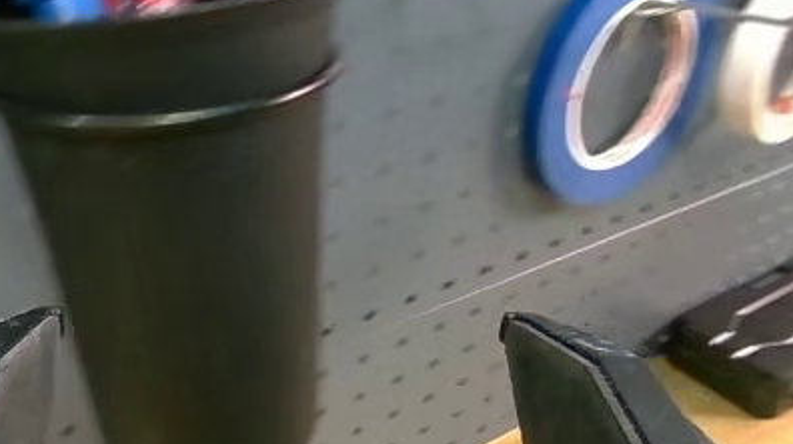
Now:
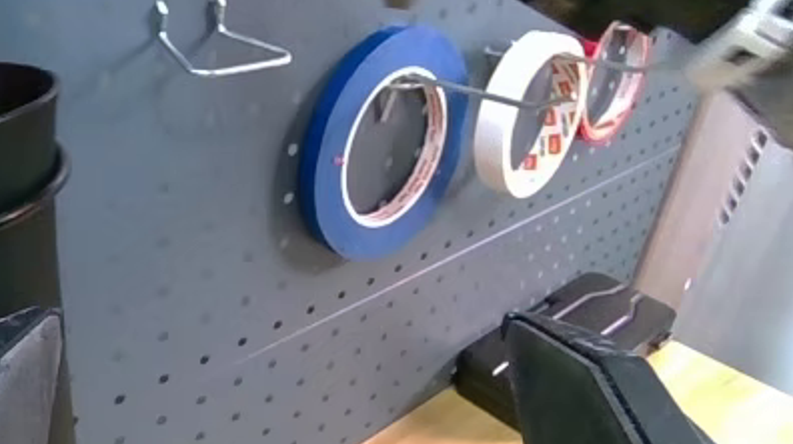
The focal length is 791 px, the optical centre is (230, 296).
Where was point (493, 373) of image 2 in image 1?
[709, 343]
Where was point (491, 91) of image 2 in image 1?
[753, 12]
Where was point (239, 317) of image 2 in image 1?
[449, 256]
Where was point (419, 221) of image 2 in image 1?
[648, 166]
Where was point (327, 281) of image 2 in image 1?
[542, 226]
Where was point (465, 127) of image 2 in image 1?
[711, 60]
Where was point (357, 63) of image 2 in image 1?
out of view
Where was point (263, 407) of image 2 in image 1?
[461, 356]
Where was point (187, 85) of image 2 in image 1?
[422, 3]
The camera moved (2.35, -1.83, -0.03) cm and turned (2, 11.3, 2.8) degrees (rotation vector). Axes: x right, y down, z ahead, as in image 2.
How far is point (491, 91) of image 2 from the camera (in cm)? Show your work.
Same point in image 1: (753, 12)
Lens distortion: too large to triangulate
Depth ≈ 40.2 cm
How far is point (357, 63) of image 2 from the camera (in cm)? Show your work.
Same point in image 1: out of view, so can't triangulate
Depth ≈ 34.5 cm
